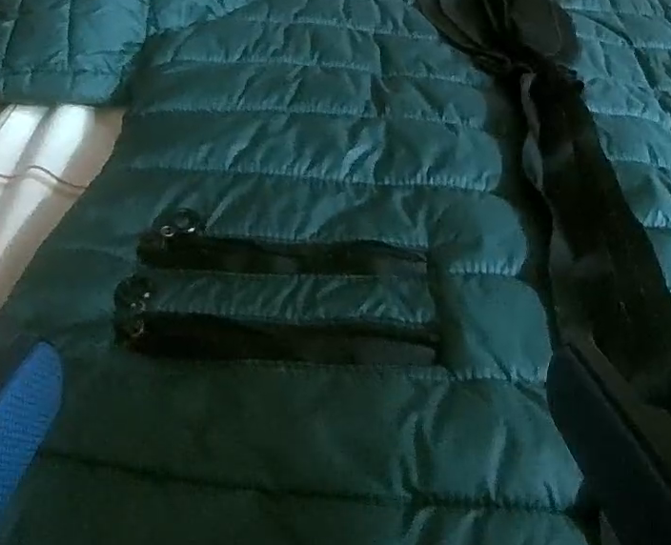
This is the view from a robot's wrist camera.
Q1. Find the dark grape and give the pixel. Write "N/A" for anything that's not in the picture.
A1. N/A

